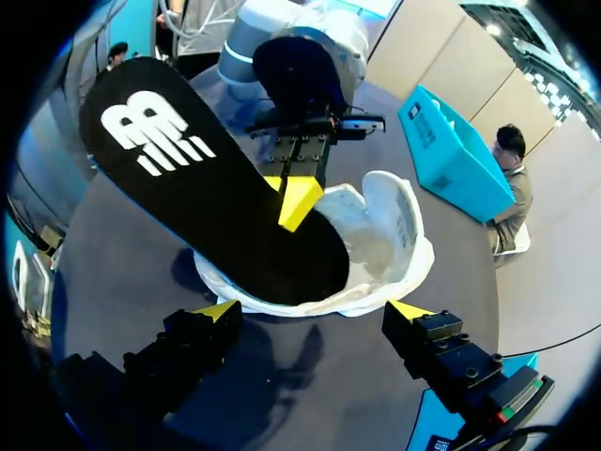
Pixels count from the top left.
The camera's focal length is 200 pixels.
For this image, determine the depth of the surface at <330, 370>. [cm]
19.1 centimetres
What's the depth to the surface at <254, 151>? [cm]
29.4 centimetres
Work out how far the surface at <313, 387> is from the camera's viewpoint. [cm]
17.7 centimetres
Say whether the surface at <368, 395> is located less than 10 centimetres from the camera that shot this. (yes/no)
no
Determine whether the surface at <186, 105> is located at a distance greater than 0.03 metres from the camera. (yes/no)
yes
